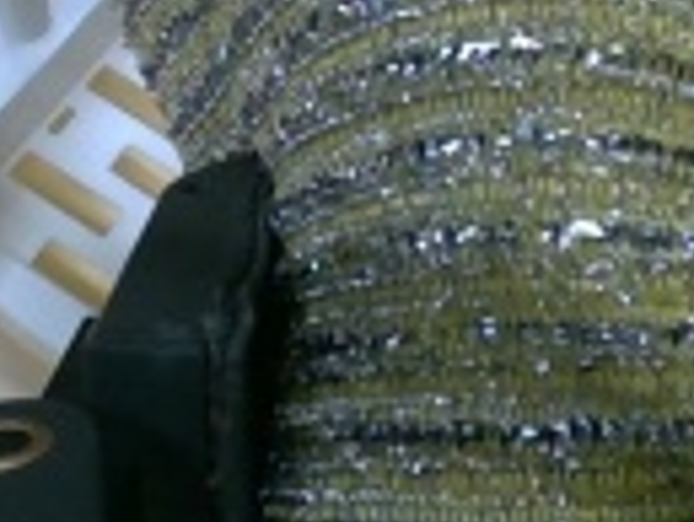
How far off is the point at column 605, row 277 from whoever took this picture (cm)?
Around 7.8 cm
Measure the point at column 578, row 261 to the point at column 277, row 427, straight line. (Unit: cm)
Around 2.5 cm
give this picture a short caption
black gripper part against stripy, flecked fabric
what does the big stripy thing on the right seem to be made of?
knitted or woven fabric
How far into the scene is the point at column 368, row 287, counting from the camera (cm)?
Around 8.2 cm
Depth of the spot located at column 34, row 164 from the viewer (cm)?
Around 16.9 cm
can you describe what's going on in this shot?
it's a blurry close-up where a stripy, yellowish-green textile with dark and silvery flecks fills most of the view. a black gripper-like part comes in from the left and sits right up against it. behind that, at the upper left, there's something white with tan rectangular patches or openings.
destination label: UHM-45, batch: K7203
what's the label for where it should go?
UHM-45
